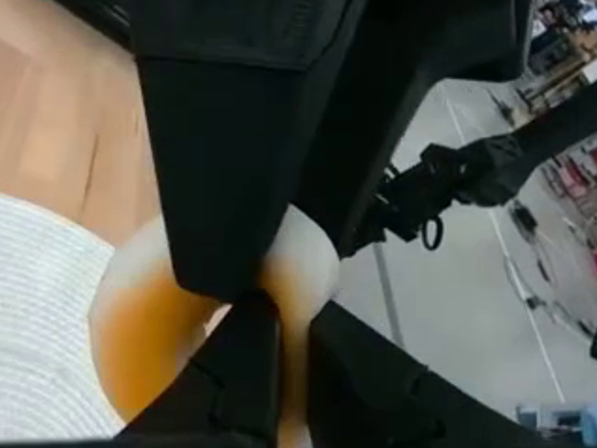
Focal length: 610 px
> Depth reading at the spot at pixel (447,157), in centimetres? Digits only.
74.4
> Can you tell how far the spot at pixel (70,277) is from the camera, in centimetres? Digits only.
37.5
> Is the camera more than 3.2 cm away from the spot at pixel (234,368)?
Yes
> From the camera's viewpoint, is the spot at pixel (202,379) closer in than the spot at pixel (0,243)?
Yes
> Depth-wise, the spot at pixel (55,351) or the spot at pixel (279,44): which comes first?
spot at pixel (279,44)
